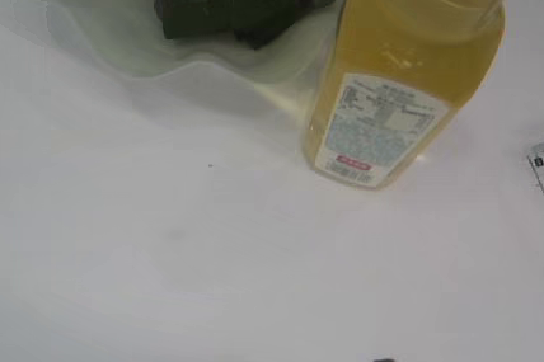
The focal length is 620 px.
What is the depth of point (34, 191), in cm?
33.2
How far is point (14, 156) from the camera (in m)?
0.334
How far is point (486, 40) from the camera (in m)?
0.224
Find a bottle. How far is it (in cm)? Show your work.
Location: (420, 29)
Endpoints: (335, 42), (475, 88)
Apparent span = sqrt((475 - 335)^2 + (88 - 42)^2) = 147 px
Actual span ≈ 5.5 cm
Distance = focal length * actual span / apparent span = 620 * 5.5 / 147 = 23.2 cm
